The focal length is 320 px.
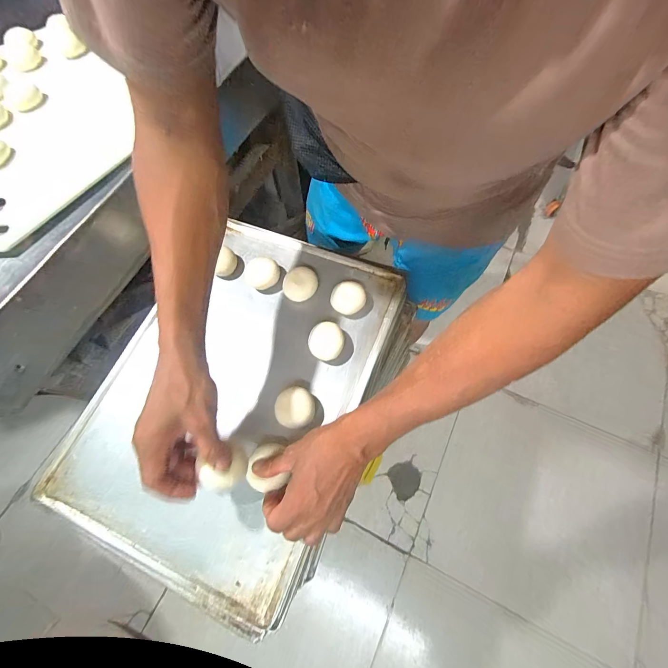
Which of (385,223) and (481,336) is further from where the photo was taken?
(385,223)

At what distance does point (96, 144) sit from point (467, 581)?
1321mm

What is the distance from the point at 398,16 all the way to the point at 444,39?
2.9 cm

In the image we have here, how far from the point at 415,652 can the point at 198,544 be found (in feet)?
2.67

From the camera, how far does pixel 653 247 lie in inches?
6.90

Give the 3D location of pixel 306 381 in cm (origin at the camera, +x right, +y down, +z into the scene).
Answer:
(-3.7, 6.4, 43.0)

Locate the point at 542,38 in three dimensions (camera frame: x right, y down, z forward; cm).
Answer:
(9.8, -13.9, 15.0)

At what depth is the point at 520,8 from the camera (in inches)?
5.73

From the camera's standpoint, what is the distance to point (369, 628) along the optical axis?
838 millimetres

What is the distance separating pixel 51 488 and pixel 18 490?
91.4 centimetres

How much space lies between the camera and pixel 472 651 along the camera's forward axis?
0.82m

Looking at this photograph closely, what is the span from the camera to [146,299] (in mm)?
624

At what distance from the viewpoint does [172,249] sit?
0.983ft

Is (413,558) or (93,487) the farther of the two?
(413,558)

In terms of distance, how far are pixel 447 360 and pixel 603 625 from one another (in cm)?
109.9

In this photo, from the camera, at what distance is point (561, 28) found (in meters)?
0.14

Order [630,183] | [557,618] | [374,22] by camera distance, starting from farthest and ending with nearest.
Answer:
[557,618] > [374,22] > [630,183]

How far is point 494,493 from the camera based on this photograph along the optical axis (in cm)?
97.8

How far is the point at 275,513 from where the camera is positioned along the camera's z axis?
32.3 centimetres

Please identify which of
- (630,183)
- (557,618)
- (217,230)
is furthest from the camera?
(557,618)

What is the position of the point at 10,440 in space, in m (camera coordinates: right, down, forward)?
(-1.080, 0.355, 1.066)

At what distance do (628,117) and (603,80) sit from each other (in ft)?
0.07

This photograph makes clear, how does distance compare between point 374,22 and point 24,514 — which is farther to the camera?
point 24,514
